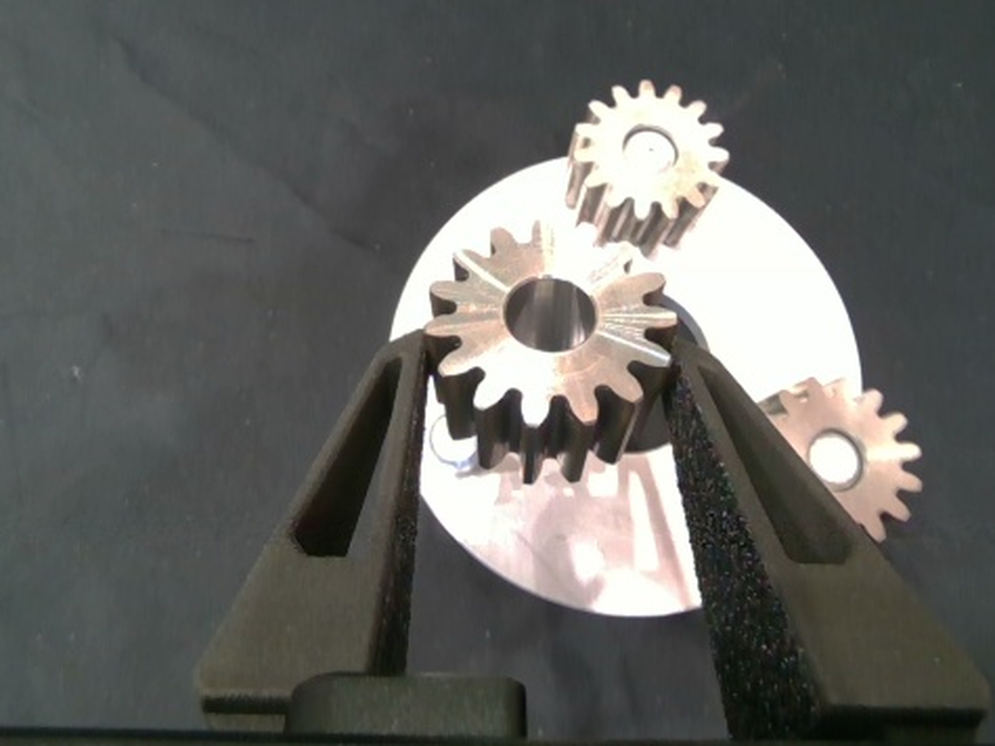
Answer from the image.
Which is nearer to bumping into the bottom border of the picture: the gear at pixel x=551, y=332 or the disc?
The disc.
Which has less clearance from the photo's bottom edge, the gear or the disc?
The disc.
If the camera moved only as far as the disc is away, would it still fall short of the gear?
No.
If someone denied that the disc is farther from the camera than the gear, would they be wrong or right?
Wrong.
